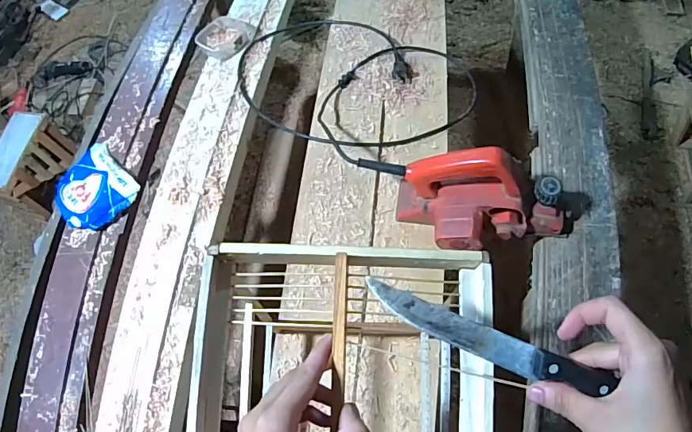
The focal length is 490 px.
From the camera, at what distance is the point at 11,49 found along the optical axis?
6.237ft

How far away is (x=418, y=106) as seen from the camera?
2.858 ft

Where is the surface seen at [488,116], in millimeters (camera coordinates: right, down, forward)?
(406, -288, 1343)

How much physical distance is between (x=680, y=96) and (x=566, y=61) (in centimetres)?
91.3

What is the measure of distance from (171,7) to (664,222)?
1.50 metres

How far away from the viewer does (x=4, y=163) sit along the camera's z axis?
130.9 cm

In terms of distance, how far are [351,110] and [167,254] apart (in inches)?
15.81

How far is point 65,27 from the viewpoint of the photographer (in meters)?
2.02

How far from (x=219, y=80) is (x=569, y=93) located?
0.68 meters

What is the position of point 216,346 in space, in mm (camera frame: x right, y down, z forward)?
(-98, 98, 353)

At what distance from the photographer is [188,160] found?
843 millimetres

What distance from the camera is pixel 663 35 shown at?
157.4 cm

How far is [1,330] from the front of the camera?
4.324 feet

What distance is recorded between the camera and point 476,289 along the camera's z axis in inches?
14.40

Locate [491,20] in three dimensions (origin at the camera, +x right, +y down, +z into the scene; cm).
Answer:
(54.1, -73.4, 166.9)

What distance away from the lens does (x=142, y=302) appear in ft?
2.37
